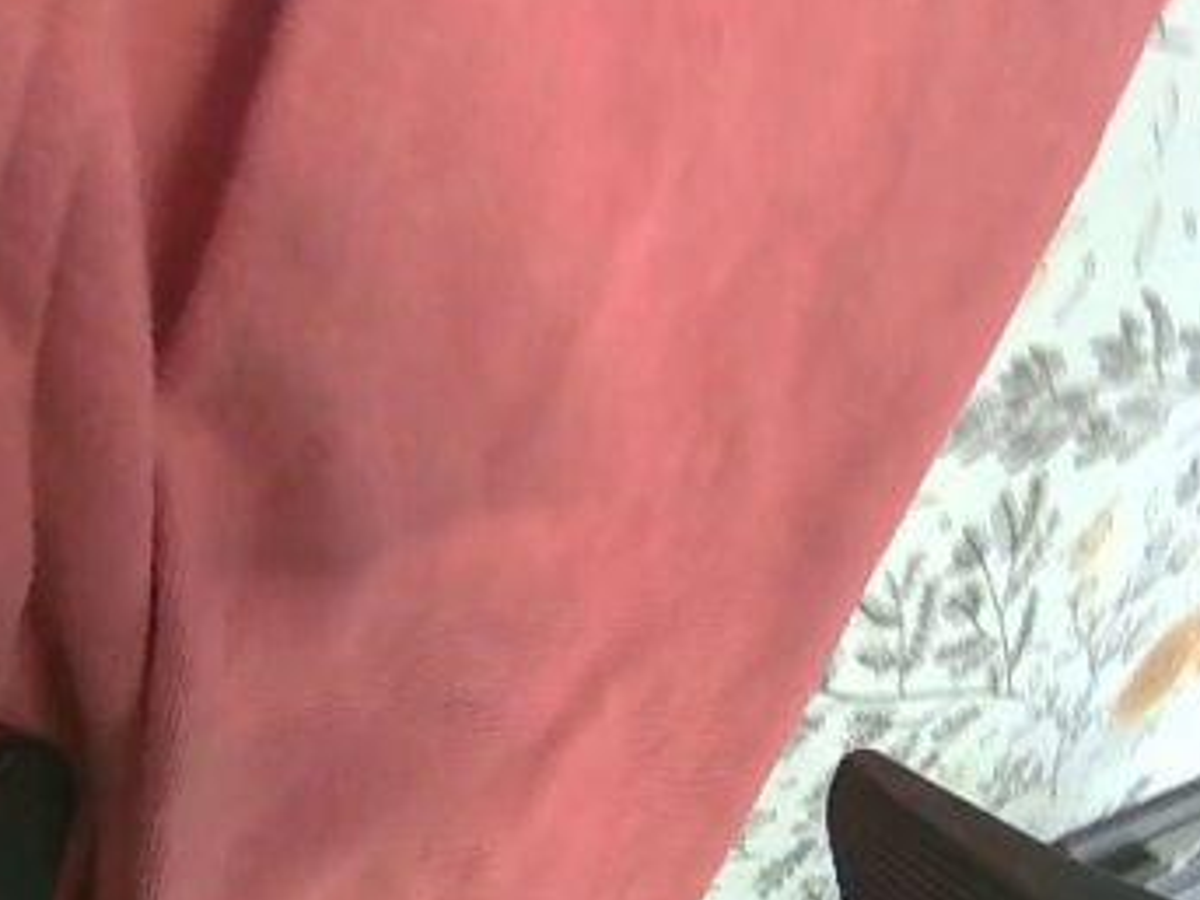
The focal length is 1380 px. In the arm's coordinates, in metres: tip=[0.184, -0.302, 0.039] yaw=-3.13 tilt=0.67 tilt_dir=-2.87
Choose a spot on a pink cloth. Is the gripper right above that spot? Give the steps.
Pink cloth: pixel (313, 285)
Going straight down, the gripper lands at: (342, 688)
Error right in the picture ≈ 0.002 m
Error up in the picture ≈ 0.049 m
Picture right, in the arm's axes = (cos(yaw), sin(yaw)) = (cos(-3.13), sin(-3.13)) = (-1.000, -0.012)
Picture up, in the arm's axes = (-sin(yaw), cos(yaw)) = (0.012, -1.000)
Move = error right * picture right + error up * picture up = 0.002 * (-1.000, -0.012) + 0.049 * (0.012, -1.000) = (-0.001, -0.049) m
Target = tip + move = (0.184, -0.302) + (-0.001, -0.049) = (0.183, -0.351) m
Length of the move = sqrt((-0.001)^2 + (-0.049)^2) = 0.049 m
Lined up (within 0.02 m)? 0.049 >= 0.02, so no
